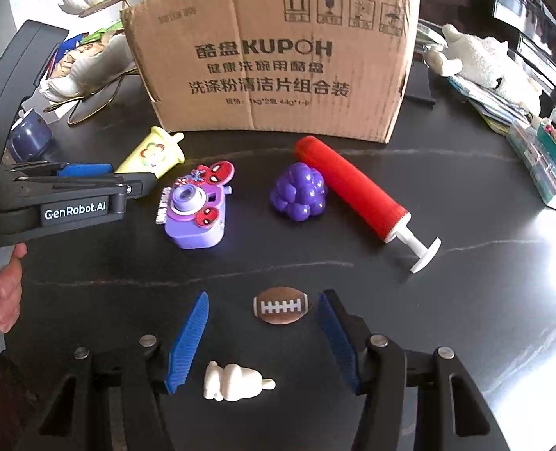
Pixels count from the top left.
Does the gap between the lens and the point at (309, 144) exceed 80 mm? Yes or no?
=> yes
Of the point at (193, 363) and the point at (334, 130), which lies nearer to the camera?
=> the point at (193, 363)
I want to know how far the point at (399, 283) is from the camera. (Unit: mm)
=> about 136 mm
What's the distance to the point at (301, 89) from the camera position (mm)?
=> about 171 mm
